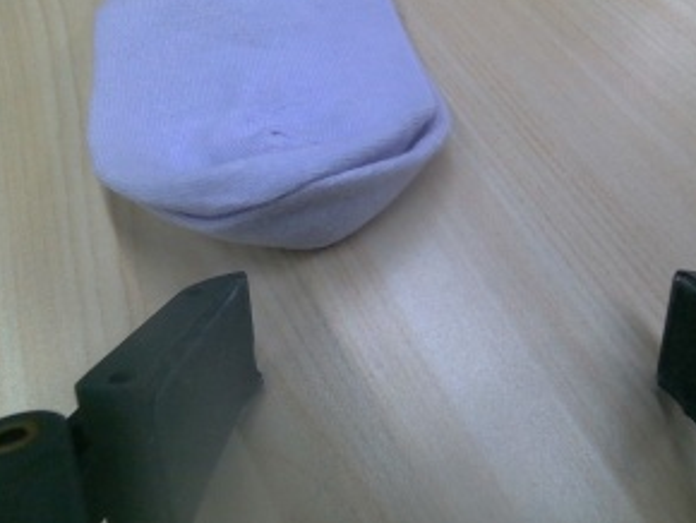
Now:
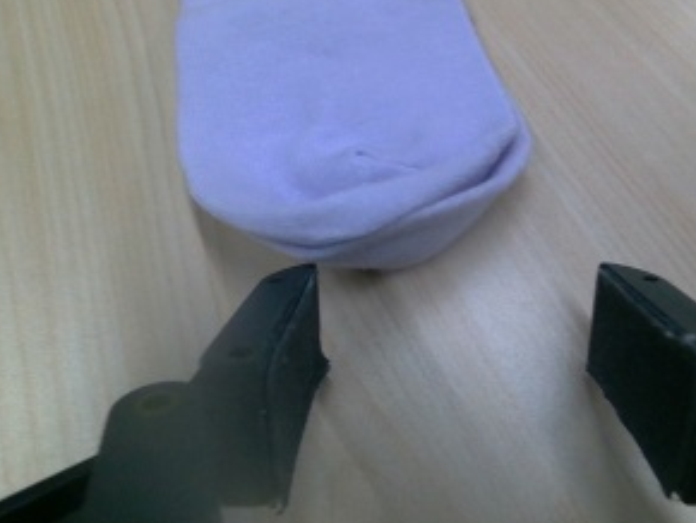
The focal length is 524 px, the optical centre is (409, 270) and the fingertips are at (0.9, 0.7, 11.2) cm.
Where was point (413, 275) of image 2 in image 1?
[333, 257]
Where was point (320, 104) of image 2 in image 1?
[241, 89]
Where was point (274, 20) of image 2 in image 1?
[200, 12]
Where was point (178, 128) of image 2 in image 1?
[93, 115]
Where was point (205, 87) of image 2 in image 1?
[122, 73]
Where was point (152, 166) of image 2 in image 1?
[66, 156]
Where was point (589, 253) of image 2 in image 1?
[513, 233]
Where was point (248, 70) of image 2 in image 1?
[170, 59]
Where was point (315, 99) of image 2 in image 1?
[236, 85]
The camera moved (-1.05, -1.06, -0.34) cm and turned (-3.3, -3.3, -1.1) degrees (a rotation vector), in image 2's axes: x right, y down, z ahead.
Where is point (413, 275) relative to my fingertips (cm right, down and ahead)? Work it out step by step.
Same point in image 1: (333, 257)
Lens distortion: small
With the camera's turn undone = (333, 257) rotated by (3.3, 3.3, 1.1) degrees = (364, 226)
Parallax in x = 364 - 413 = -49 px
Pixels from centre = 364 - 409 = -45 px
Depth = (focal length × move right - pixels from centre × move ahead) / parallax = (524 × (-1.05) - (-45) × (-0.34)) / (-49) = (-550.2 - 15.3) / (-49) = -565.5 / (-49) = 11.5 cm
Right of the camera = (x - centre x) × depth / focal length = (413 - 409) × 11.5 / 524 = 0.1 cm
Down from the camera = (y - centre y) × depth / focal length = (275 - 270) × 11.5 / 524 = 0.1 cm
From the fingertips = (right, down, depth) - fingertips = (0.1, 0.1, 11.5) - (0.9, 0.7, 11.2) = (-0.8, -0.6, 0.3) cm
If I closed now, would that point be between the fingertips? yes
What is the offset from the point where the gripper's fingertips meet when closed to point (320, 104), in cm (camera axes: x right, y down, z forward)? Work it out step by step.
Same point in image 1: (241, 89)
Lens distortion: small
With the camera's turn undone = (241, 89) rotated by (3.3, 3.3, 1.1) degrees = (274, 55)
Parallax in y = 55 - 104 = -49 px
Pixels from centre = 55 - 270 = -215 px
Depth = (focal length × move down - pixels from centre × move ahead) / parallax = (524 × (-1.06) - (-215) × (-0.34)) / (-49) = (-555.44 - 73.1) / (-49) = -628.54 / (-49) = 12.8 cm
Right of the camera = (x - centre x) × depth / focal length = (320 - 409) × 12.8 / 524 = -2.2 cm
Down from the camera = (y - centre y) × depth / focal length = (104 - 270) × 12.8 / 524 = -4.1 cm
From the fingertips = (right, down, depth) - fingertips = (-2.2, -4.1, 12.8) - (0.9, 0.7, 11.2) = (-3.1, -4.8, 1.6) cm
If I closed now, would that point be between the fingertips? no
